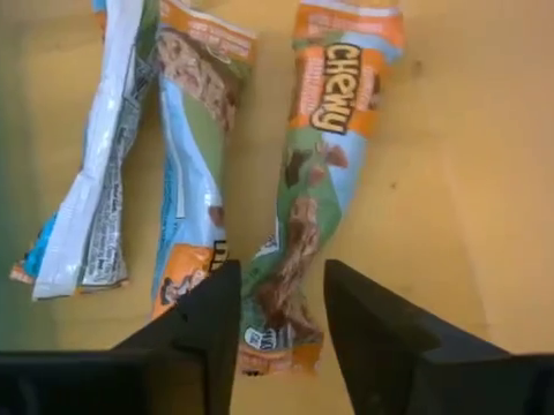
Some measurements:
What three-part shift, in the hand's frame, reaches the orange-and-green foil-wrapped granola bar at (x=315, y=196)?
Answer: 0.010m to the right, 0.020m up, 0.011m forward
